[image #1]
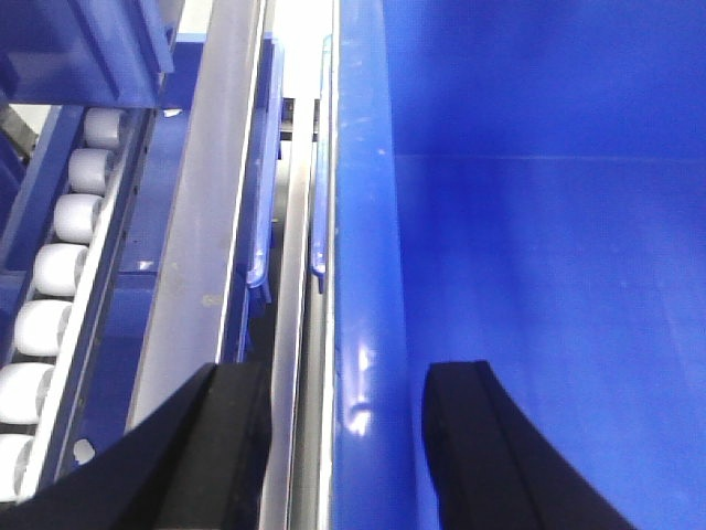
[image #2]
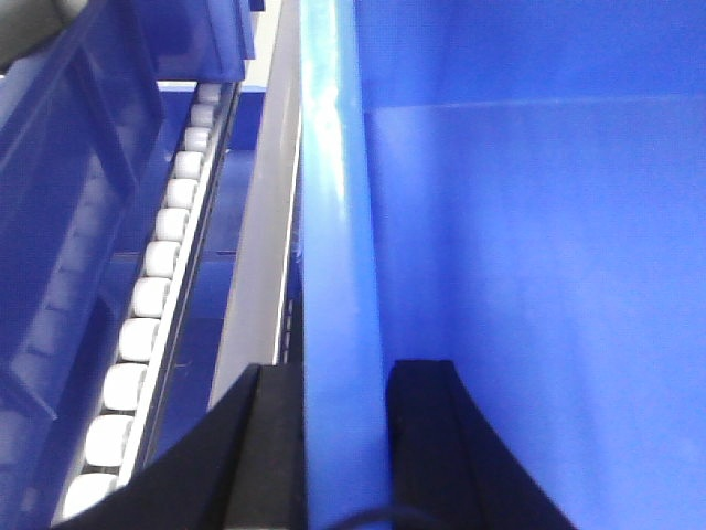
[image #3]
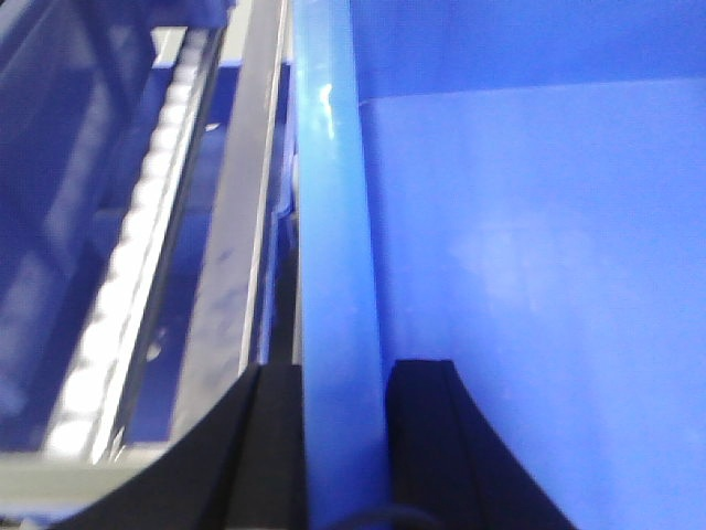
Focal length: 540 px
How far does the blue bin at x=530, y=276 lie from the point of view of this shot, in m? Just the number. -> 0.282
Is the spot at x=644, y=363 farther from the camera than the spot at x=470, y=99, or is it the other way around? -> spot at x=470, y=99
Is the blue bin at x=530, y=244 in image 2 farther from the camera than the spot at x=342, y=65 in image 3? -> Yes
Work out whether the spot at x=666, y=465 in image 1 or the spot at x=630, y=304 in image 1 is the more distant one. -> spot at x=630, y=304 in image 1
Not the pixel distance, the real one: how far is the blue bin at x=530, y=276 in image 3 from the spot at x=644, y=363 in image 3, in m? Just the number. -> 0.066
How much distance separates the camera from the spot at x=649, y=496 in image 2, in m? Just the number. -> 0.240
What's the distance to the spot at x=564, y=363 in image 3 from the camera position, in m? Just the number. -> 0.266
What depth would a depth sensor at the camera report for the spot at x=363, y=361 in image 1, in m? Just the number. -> 0.137
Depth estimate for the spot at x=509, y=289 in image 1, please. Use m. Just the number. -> 0.309
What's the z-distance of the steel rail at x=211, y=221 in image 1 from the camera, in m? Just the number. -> 0.305
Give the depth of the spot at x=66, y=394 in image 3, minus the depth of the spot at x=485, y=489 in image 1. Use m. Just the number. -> 0.288
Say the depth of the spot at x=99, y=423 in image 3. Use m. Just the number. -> 0.353
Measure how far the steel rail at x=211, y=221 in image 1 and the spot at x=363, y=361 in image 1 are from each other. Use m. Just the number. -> 0.189
